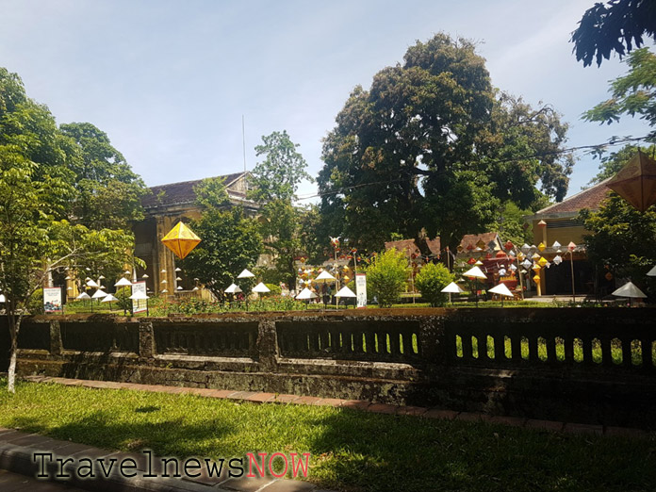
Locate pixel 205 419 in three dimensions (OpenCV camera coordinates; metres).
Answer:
(-1.39, 1.97, 5.05)

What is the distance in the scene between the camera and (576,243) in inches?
1038

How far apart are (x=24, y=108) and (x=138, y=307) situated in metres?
19.3

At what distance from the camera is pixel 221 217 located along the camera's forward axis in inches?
997

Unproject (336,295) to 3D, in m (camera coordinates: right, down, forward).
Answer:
(0.32, 1.76, 15.88)

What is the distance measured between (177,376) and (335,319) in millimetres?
2842

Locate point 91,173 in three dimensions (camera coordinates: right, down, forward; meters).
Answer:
(-17.24, -5.26, 32.59)

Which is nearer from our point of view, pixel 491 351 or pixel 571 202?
pixel 491 351

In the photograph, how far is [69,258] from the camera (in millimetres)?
9031

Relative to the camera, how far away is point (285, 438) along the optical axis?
4289 millimetres

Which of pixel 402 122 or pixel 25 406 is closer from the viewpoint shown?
pixel 25 406

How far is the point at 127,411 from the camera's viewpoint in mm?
5613

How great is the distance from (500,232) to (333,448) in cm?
2937

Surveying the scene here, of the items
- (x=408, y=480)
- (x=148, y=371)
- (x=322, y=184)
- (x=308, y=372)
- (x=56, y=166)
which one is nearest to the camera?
(x=408, y=480)

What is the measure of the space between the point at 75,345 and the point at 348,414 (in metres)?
5.97

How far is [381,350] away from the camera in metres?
5.47

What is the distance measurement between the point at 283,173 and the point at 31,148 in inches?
671

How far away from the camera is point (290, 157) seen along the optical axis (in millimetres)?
35469

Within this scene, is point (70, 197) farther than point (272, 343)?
Yes

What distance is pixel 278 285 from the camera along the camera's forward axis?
93.9 ft

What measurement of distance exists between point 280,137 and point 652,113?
27.5m

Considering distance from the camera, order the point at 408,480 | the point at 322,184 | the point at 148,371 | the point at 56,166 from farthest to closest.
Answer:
1. the point at 322,184
2. the point at 56,166
3. the point at 148,371
4. the point at 408,480

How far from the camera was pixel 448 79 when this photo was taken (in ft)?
76.6
